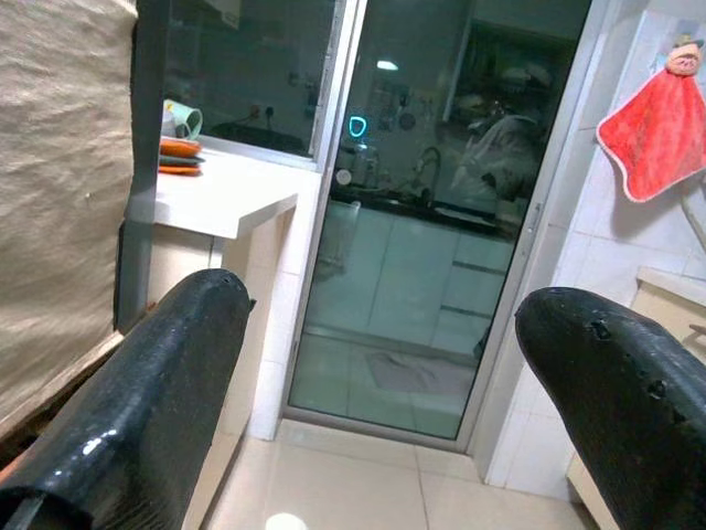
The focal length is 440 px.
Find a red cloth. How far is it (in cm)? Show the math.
Location: (658, 128)
Edges: (644, 83), (695, 174)
Span in the image = sqrt((695 - 644)^2 + (174 - 83)^2) = 104 px
Physical span ≈ 21.2 cm
Distance from the camera = focal length * physical span / span in the image = 440 * 21.2 / 104 = 89.7 cm
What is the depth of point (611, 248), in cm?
99.5
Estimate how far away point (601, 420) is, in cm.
7.4
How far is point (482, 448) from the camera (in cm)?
123.7
